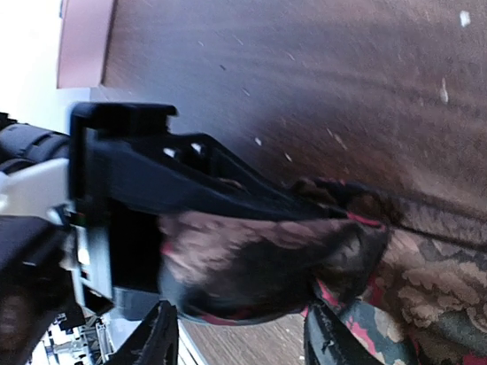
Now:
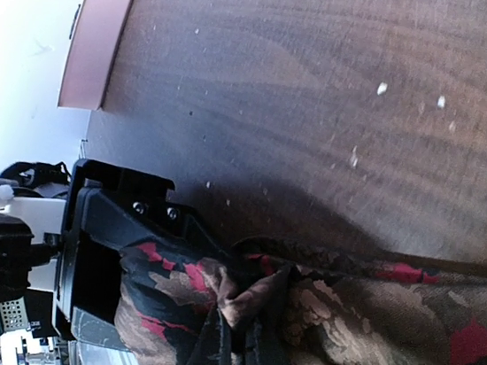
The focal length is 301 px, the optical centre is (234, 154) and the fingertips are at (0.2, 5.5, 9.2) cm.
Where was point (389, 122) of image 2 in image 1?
[478, 54]
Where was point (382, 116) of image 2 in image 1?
[470, 48]
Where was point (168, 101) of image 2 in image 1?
[189, 60]
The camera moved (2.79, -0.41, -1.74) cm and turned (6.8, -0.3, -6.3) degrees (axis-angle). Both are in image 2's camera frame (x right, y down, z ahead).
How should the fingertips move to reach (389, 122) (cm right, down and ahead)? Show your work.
In image 1: (478, 54)
Lens distortion: too large to triangulate
Depth by eye ≈ 8.6 cm
Right of the camera ≈ 4.9 cm
Down from the camera ≈ -1.0 cm
From the fingertips = (right, down, depth) - fingertips = (4.9, -1.0, 8.6) - (0.2, 5.5, 9.2) = (4.7, -6.5, -0.6) cm
If I closed now, would that point be between the fingertips? no
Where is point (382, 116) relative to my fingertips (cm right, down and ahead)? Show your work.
In image 1: (470, 48)
Lens distortion: too large to triangulate
Depth by eye ≈ 8.9 cm
Right of the camera ≈ 4.8 cm
Down from the camera ≈ -1.2 cm
From the fingertips = (right, down, depth) - fingertips = (4.8, -1.2, 8.9) - (0.2, 5.5, 9.2) = (4.6, -6.7, -0.3) cm
If I closed now, would that point be between the fingertips? no
